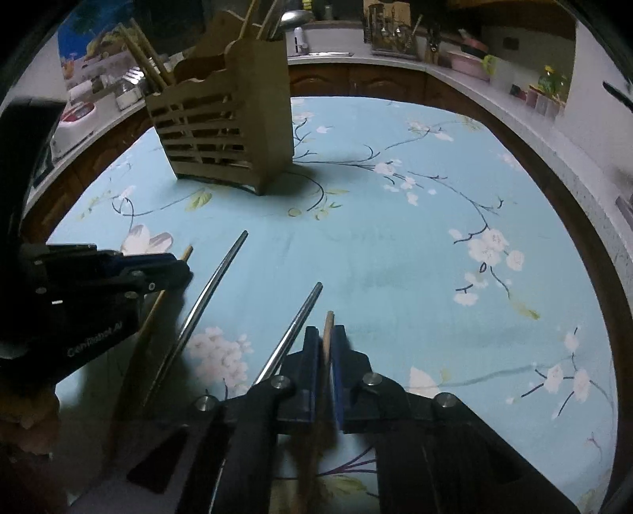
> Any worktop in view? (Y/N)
Y
